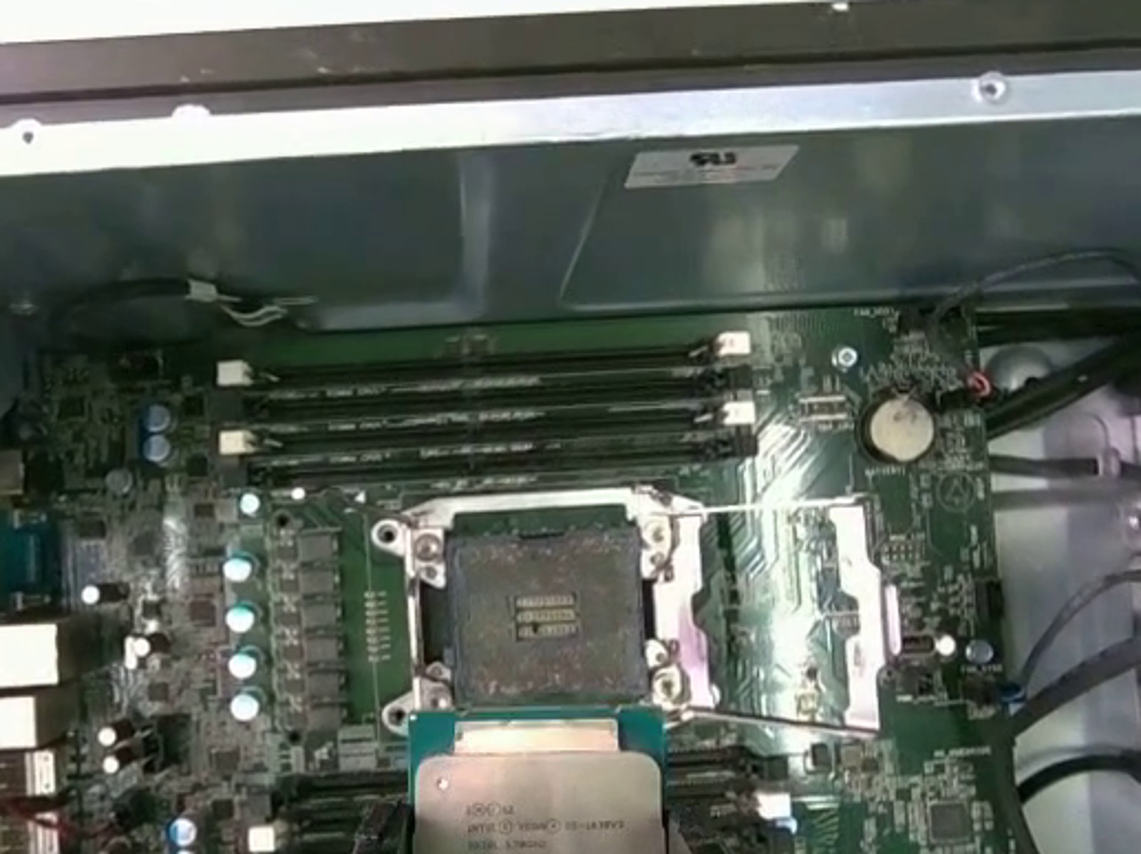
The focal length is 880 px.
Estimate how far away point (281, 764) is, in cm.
26.7
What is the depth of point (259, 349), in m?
0.27
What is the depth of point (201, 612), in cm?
26.8
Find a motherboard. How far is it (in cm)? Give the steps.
Position in the image: (296, 539)
Opposite edges: (62, 645), (999, 617)
Span in the image = sqrt((999 - 62)^2 + (645 - 617)^2) = 937 px
Physical span: about 28.1 cm
Distance = focal length * physical span / span in the image = 880 * 28.1 / 937 = 26.4 cm
